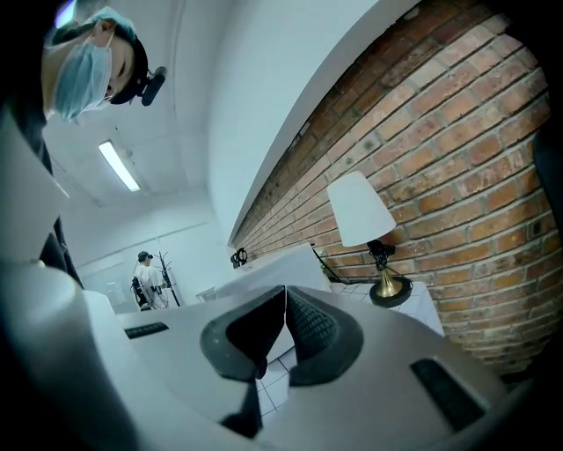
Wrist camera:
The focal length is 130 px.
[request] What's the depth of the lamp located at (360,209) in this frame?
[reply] 29.6 cm.
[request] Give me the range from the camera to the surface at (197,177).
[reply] 269.7 cm.
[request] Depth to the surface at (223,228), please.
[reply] 243.0 cm.
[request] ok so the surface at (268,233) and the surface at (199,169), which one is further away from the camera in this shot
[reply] The surface at (199,169).
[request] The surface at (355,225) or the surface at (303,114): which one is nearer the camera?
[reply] The surface at (355,225).
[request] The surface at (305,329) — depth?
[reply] 7.6 cm.
